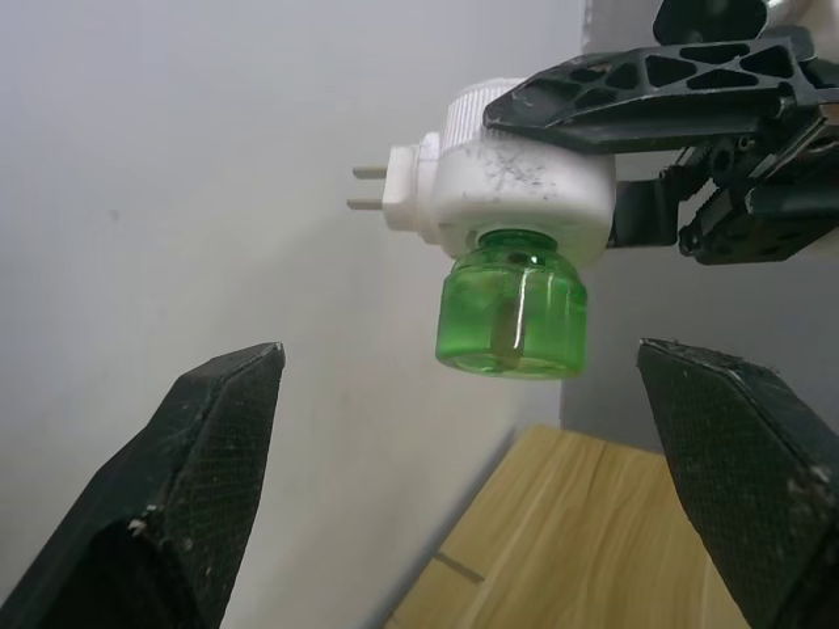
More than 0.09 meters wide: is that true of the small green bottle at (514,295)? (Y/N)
N
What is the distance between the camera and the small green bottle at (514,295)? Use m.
About 0.125 meters
